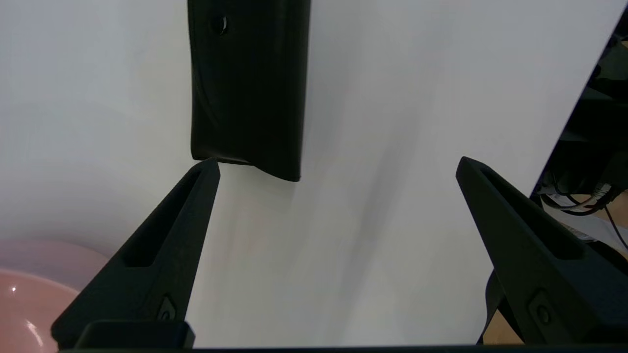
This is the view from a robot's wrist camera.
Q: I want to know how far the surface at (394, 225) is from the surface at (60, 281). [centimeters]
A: ~24.9 centimeters
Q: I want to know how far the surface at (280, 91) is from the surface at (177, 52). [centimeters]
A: ~7.5 centimeters
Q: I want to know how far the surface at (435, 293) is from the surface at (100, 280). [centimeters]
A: ~29.1 centimeters
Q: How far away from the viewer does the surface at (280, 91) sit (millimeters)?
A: About 180 millimeters from the camera.
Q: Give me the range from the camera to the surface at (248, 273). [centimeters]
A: Somewhere near 25.6 centimeters.
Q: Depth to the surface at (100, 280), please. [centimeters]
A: Around 6.8 centimeters.
